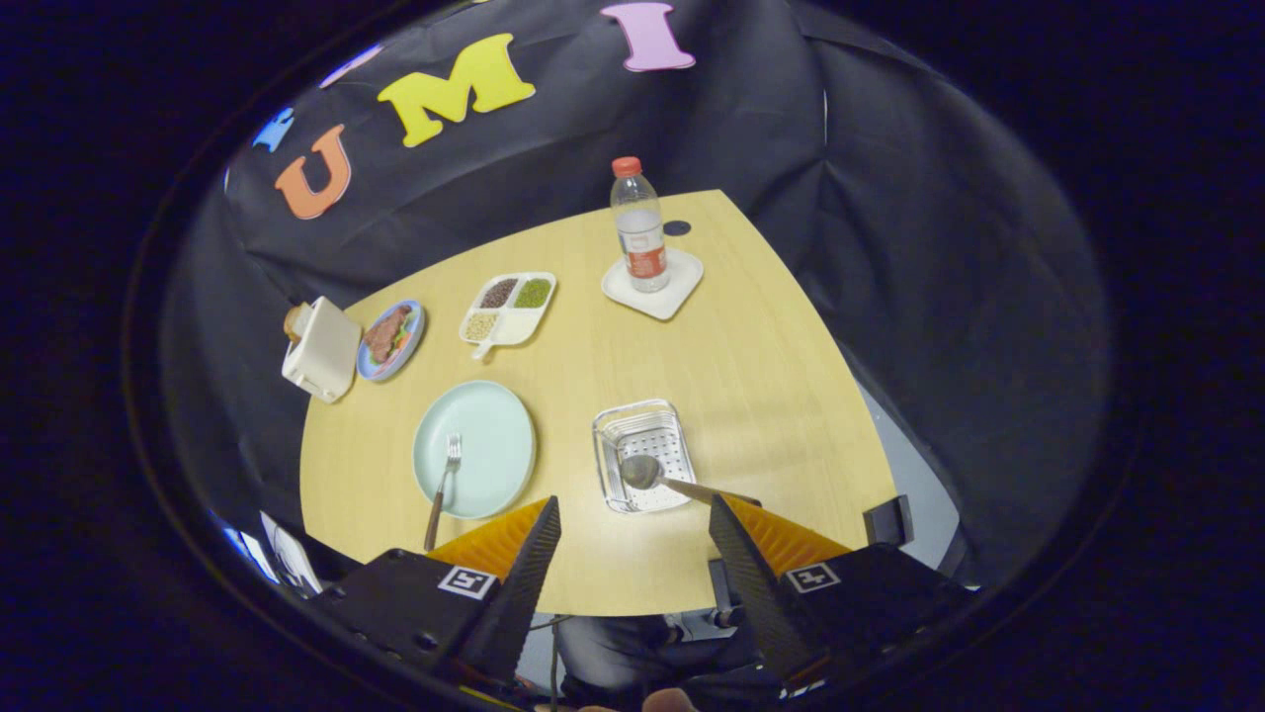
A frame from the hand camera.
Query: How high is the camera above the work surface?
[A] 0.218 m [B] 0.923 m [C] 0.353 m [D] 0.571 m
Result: C
